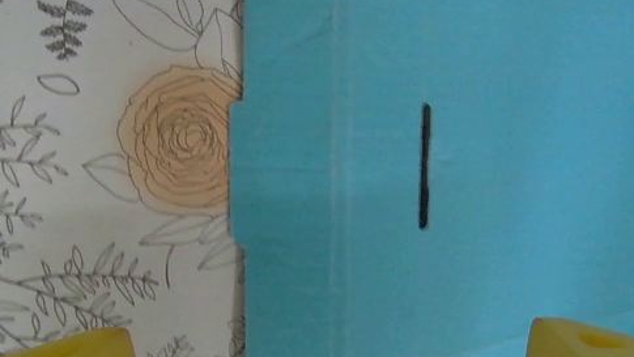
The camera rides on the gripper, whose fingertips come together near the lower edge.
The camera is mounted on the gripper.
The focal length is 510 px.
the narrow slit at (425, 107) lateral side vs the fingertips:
right
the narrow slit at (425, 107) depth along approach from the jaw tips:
8.8 cm
